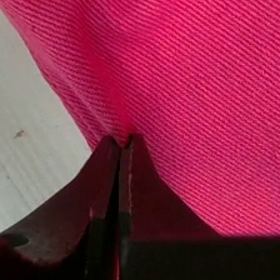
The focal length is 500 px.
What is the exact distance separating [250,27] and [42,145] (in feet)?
0.242

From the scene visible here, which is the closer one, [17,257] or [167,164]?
[17,257]

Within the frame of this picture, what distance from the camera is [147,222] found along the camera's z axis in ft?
0.279

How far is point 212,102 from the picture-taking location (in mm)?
142

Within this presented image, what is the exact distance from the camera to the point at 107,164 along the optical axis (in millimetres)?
117

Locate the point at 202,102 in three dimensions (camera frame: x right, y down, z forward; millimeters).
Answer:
(18, -11, 143)

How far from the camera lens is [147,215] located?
0.088 m

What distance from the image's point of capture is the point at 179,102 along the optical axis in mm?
144

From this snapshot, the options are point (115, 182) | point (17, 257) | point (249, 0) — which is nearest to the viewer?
point (17, 257)

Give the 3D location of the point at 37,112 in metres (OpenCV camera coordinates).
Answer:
(-0.032, -0.009, 0.156)

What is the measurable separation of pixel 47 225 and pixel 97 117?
67 millimetres

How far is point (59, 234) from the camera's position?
0.079 meters

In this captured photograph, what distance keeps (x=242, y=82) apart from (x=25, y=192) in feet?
0.256

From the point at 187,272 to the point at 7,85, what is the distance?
0.434 feet

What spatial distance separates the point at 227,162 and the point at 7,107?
0.232 ft

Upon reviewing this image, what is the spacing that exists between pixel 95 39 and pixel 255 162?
5.9 cm

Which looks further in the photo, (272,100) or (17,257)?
(272,100)

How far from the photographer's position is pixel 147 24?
138 mm

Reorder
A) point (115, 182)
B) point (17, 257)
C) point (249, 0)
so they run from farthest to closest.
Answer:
1. point (249, 0)
2. point (115, 182)
3. point (17, 257)

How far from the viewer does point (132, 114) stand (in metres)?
0.147

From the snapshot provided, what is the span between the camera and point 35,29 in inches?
5.52

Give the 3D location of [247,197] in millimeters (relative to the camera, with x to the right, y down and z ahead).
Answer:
(32, 17, 149)
